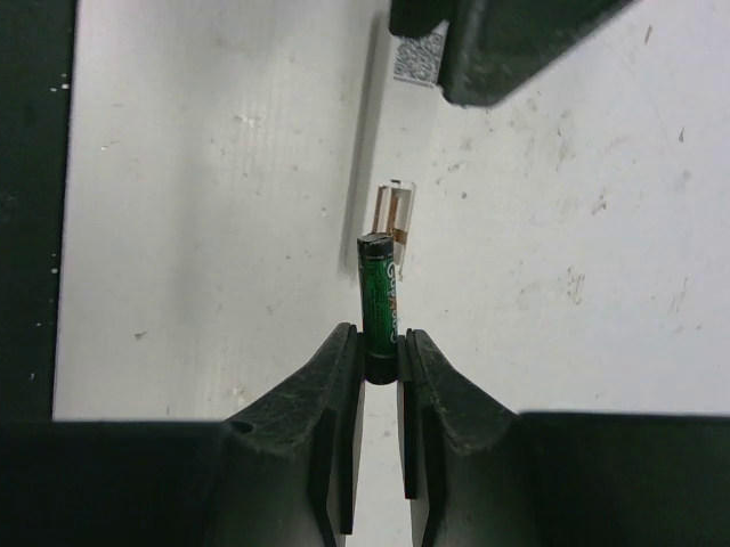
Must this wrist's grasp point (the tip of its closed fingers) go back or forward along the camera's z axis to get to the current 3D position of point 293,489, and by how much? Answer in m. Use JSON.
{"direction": "back", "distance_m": 0.100}

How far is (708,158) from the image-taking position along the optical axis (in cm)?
41.1

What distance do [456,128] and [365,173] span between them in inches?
2.91

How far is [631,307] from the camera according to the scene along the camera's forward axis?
430 millimetres

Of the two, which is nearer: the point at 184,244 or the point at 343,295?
the point at 184,244

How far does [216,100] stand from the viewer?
0.251 metres

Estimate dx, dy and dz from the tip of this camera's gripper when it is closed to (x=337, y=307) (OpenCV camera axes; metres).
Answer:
(-0.022, 0.003, 0.165)

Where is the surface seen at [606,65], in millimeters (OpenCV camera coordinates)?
(170, -147, 338)

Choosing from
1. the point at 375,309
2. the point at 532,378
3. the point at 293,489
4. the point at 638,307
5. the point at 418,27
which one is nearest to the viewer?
the point at 293,489

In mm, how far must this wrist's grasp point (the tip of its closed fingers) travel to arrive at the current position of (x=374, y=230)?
148

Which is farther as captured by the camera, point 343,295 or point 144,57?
point 343,295

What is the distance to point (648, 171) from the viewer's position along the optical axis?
0.386m

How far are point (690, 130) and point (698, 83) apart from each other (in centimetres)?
3.6

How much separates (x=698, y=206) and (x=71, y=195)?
0.476m

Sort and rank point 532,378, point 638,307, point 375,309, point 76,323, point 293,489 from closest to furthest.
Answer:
point 293,489, point 375,309, point 76,323, point 532,378, point 638,307

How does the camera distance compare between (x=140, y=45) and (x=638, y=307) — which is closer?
(x=140, y=45)

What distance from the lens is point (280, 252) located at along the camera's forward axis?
0.289 metres

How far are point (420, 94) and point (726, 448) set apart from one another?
0.262 meters

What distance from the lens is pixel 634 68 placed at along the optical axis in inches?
13.74

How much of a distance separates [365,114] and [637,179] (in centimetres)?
24.1

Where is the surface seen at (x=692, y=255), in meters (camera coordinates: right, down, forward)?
(0.306, -0.017, 0.444)

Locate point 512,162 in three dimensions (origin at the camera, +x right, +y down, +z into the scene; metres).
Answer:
(0.101, -0.076, 0.332)

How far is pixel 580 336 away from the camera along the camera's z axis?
1.362 feet

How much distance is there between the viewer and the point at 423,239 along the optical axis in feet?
1.063

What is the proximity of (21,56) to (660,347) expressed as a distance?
53.0cm

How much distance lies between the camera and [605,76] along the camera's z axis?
1.117 ft

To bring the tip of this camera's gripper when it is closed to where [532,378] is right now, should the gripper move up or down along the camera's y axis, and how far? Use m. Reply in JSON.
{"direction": "down", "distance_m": 0.070}
